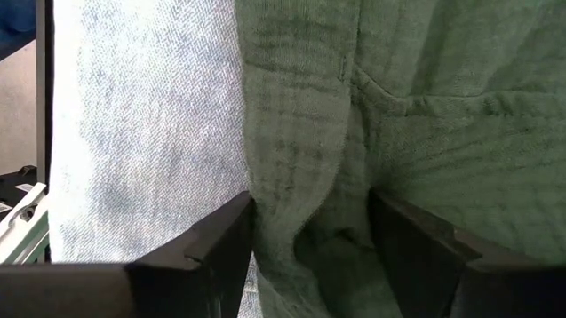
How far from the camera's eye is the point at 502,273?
0.050 m

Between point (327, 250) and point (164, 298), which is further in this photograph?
point (327, 250)

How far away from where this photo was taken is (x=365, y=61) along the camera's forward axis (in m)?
0.092

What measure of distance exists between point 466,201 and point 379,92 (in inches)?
2.00

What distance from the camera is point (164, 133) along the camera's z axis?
100 millimetres

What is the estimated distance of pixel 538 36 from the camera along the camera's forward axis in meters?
0.092

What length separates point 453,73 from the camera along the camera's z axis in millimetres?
95

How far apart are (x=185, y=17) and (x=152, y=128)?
3.8 centimetres

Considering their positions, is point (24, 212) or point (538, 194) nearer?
point (538, 194)

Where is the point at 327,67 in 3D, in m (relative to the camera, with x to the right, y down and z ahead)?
(0.014, -0.028, 0.088)

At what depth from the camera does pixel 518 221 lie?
102 millimetres

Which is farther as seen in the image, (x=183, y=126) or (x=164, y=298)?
(x=183, y=126)

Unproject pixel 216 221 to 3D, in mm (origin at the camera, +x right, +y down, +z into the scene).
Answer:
(-18, 17, 77)

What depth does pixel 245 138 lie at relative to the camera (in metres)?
0.096

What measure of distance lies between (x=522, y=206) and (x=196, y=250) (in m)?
0.110

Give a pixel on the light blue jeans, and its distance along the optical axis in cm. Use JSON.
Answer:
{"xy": [140, 132], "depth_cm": 10.0}

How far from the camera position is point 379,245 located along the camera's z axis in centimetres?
9.5
